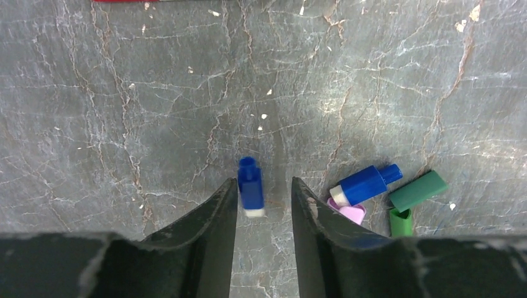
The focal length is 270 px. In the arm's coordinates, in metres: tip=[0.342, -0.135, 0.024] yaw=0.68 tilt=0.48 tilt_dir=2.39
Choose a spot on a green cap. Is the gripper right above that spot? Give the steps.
Green cap: at (401, 225)
Going straight down, the gripper lands at: (264, 178)
Gap right in the picture ~ 0.083 m
Gap up in the picture ~ -0.031 m
Picture right, in the arm's axes = (cos(yaw), sin(yaw)) = (cos(0.68), sin(0.68)) = (0.778, 0.629)
Picture up, in the arm's axes = (-sin(yaw), cos(yaw)) = (-0.629, 0.778)
Move = gap right * picture right + gap up * picture up = 0.083 * (0.778, 0.629) + (-0.031) * (-0.629, 0.778) = (0.084, 0.028) m
Target = tip + move = (0.342, -0.135) + (0.084, 0.028) = (0.426, -0.107) m
Distance to move = sqrt(0.084**2 + 0.028**2) = 0.089 m
Lined up (within 0.02 m)? 0.089 >= 0.02, so no
